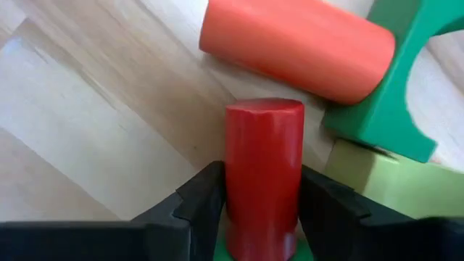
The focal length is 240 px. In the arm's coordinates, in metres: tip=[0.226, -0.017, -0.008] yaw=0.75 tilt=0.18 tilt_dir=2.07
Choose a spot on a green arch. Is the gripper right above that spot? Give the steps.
Green arch: pixel (404, 79)
Going straight down, the gripper lands at: (258, 171)
Error right in the picture ≈ 0.045 m
Error up in the picture ≈ 0.041 m
Picture right, in the arm's axes = (cos(yaw), sin(yaw)) = (cos(0.75), sin(0.75)) = (0.732, 0.682)
Picture up, in the arm's axes = (-sin(yaw), cos(yaw)) = (-0.682, 0.732)
Move = error right * picture right + error up * picture up = 0.045 * (0.732, 0.682) + 0.041 * (-0.682, 0.732) = (0.005, 0.061) m
New position = tip + move = (0.226, -0.017) + (0.005, 0.061) = (0.231, 0.044) m
Length of the move = sqrt(0.005^2 + 0.061^2) = 0.061 m
Lined up (within 0.02 m)? 0.061 >= 0.02, so no
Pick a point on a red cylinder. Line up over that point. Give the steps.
Red cylinder: pixel (262, 167)
Going straight down, the gripper lands at: (258, 171)
Error right in the picture ≈ -0.003 m
Error up in the picture ≈ 0.011 m
Picture right, in the arm's axes = (cos(yaw), sin(yaw)) = (cos(0.75), sin(0.75)) = (0.732, 0.682)
Picture up, in the arm's axes = (-sin(yaw), cos(yaw)) = (-0.682, 0.732)
Move = error right * picture right + error up * picture up = -0.003 * (0.732, 0.682) + 0.011 * (-0.682, 0.732) = (-0.010, 0.006) m
New position = tip + move = (0.226, -0.017) + (-0.010, 0.006) = (0.216, -0.011) m
Length of the move = sqrt((-0.010)^2 + 0.006^2) = 0.012 m
Lined up before moving (within 0.02 m)? 0.012 < 0.02, so yes
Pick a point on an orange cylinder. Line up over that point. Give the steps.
Orange cylinder: pixel (297, 46)
Going straight down, the gripper lands at: (258, 171)
Error right in the picture ≈ 0.007 m
Error up in the picture ≈ 0.050 m
Picture right, in the arm's axes = (cos(yaw), sin(yaw)) = (cos(0.75), sin(0.75)) = (0.732, 0.682)
Picture up, in the arm's axes = (-sin(yaw), cos(yaw)) = (-0.682, 0.732)
Move = error right * picture right + error up * picture up = 0.007 * (0.732, 0.682) + 0.050 * (-0.682, 0.732) = (-0.029, 0.041) m
New position = tip + move = (0.226, -0.017) + (-0.029, 0.041) = (0.197, 0.024) m
Length of the move = sqrt((-0.029)^2 + 0.041^2) = 0.050 m
Lined up before moving (within 0.02 m)? 0.050 >= 0.02, so no
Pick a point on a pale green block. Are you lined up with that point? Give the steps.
Pale green block: pixel (395, 184)
Going straight down, the gripper lands at: (258, 171)
Error right in the picture ≈ 0.048 m
Error up in the picture ≈ 0.003 m
Picture right, in the arm's axes = (cos(yaw), sin(yaw)) = (cos(0.75), sin(0.75)) = (0.732, 0.682)
Picture up, in the arm's axes = (-sin(yaw), cos(yaw)) = (-0.682, 0.732)
Move = error right * picture right + error up * picture up = 0.048 * (0.732, 0.682) + 0.003 * (-0.682, 0.732) = (0.033, 0.035) m
New position = tip + move = (0.226, -0.017) + (0.033, 0.035) = (0.259, 0.018) m
Length of the move = sqrt(0.033^2 + 0.035^2) = 0.048 m
Lined up (within 0.02 m)? 0.048 >= 0.02, so no
